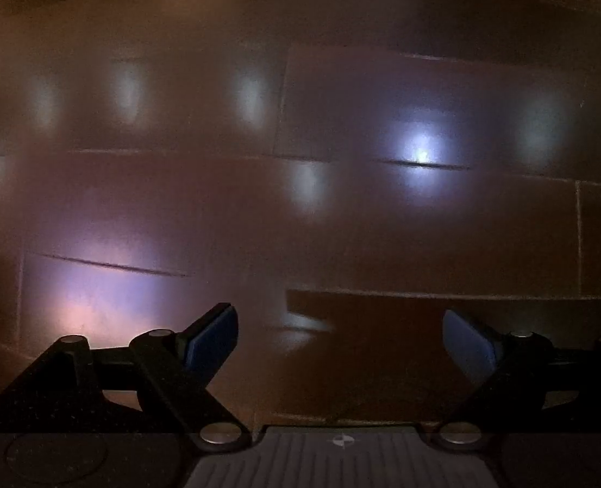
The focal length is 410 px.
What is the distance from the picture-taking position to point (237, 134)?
34.6 centimetres

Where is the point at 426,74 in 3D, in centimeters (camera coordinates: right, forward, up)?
(11.3, 33.8, 15.6)

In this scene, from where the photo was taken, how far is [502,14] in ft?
1.108

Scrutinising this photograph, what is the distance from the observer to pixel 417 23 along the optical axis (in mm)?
347

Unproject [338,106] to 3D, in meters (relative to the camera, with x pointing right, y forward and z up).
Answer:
(0.032, 0.342, 0.121)

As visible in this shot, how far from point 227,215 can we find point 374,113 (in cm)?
15.3

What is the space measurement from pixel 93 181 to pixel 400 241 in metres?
0.285

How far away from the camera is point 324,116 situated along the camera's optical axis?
13.46 inches

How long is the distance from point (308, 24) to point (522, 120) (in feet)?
0.740

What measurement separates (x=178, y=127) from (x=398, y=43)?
8.67 inches

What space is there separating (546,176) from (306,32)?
264 millimetres

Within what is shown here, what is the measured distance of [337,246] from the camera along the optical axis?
1.055ft

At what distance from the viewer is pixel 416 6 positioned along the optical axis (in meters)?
0.350

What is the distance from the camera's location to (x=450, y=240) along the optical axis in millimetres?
313

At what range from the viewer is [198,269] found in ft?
1.078

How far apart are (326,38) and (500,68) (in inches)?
6.73

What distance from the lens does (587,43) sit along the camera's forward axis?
32.5 centimetres

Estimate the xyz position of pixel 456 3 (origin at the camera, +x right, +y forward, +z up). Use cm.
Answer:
(15.6, 34.5, 24.8)
